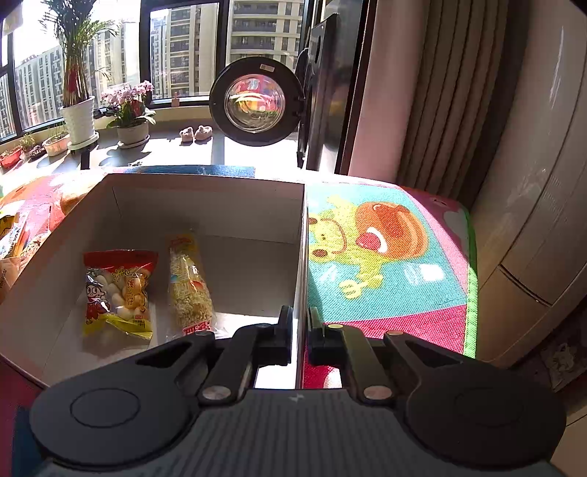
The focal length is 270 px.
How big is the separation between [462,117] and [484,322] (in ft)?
1.266

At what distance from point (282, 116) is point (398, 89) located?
105.0 cm

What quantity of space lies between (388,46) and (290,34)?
196.6 cm

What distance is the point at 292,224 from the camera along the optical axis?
0.787ft

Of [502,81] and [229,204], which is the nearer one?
[229,204]

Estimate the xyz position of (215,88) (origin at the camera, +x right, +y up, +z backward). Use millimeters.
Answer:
(-439, 835, -1211)

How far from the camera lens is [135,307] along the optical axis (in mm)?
172

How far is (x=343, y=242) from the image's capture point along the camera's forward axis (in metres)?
0.268

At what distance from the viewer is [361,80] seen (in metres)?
0.422

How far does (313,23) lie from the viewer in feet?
4.864

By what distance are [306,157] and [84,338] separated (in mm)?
964

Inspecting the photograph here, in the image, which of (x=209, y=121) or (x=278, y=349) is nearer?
(x=278, y=349)

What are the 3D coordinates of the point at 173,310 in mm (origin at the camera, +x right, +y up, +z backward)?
(-87, -43, -172)

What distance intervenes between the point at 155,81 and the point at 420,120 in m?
2.427

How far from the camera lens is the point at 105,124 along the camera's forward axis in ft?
6.030

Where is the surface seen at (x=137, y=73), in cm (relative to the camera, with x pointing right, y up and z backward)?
(-143.0, 153.6, -173.0)

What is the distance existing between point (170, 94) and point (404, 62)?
2.346 meters

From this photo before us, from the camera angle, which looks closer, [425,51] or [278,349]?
[278,349]

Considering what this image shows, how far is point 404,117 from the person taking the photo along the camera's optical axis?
39.1cm

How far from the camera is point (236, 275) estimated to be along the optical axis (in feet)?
0.725

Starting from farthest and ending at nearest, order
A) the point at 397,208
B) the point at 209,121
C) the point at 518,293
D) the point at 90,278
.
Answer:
the point at 209,121 > the point at 518,293 > the point at 397,208 > the point at 90,278

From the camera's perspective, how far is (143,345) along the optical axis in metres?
0.164

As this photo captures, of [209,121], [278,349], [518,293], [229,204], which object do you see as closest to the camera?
[278,349]
